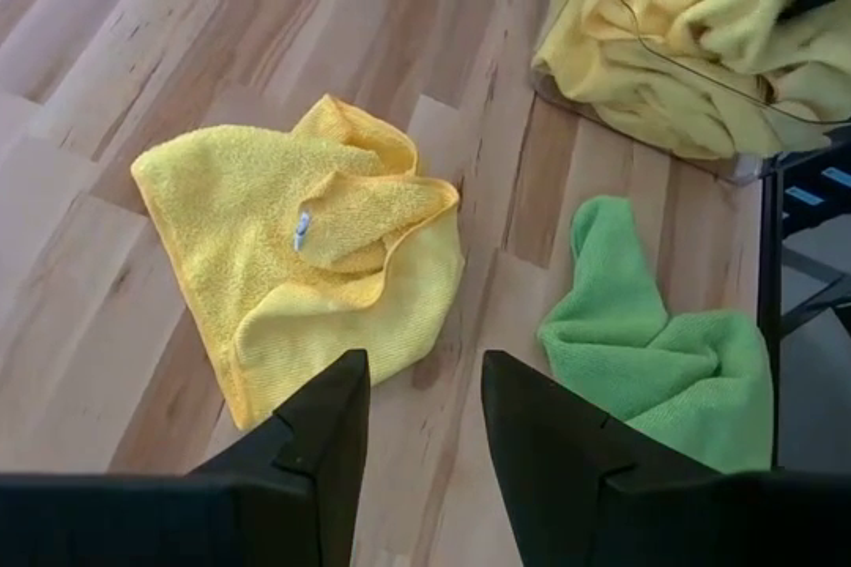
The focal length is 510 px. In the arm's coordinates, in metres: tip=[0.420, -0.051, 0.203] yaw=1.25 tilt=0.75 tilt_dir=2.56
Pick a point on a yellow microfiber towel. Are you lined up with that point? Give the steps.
Yellow microfiber towel: at (257, 194)
Going straight down, the gripper lands at: (324, 445)
Gap right in the image ≈ -0.051 m
Gap up in the image ≈ 0.151 m
Image right, in the arm's axes = (cos(yaw), sin(yaw)) = (cos(1.25), sin(1.25)) = (0.315, 0.949)
Image up, in the arm's axes = (-sin(yaw), cos(yaw)) = (-0.949, 0.315)
Move = gap right × image right + gap up × image up = -0.051 × (0.315, 0.949) + 0.151 × (-0.949, 0.315) = (-0.159, -0.001) m
New position = tip + move = (0.420, -0.051) + (-0.159, -0.001) = (0.261, -0.052) m
Distance to move = √((-0.159)² + (-0.001)²) = 0.159 m
Lined up (within 0.02 m)? 0.159 ≥ 0.02, so no
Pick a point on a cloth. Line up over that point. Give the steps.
Cloth: at (670, 370)
Going straight down, the gripper lands at: (324, 445)
Gap right in the image ≈ 0.214 m
Gap up in the image ≈ 0.045 m
Image right, in the arm's axes = (cos(yaw), sin(yaw)) = (cos(1.25), sin(1.25)) = (0.315, 0.949)
Image up, in the arm's axes = (-sin(yaw), cos(yaw)) = (-0.949, 0.315)
Move = gap right × image right + gap up × image up = 0.214 × (0.315, 0.949) + 0.045 × (-0.949, 0.315) = (0.025, 0.217) m
New position = tip + move = (0.420, -0.051) + (0.025, 0.217) = (0.445, 0.166) m
Distance to move = √(0.025² + 0.217²) = 0.218 m
Lined up to begin with (within 0.02 m)? 0.218 ≥ 0.02, so no
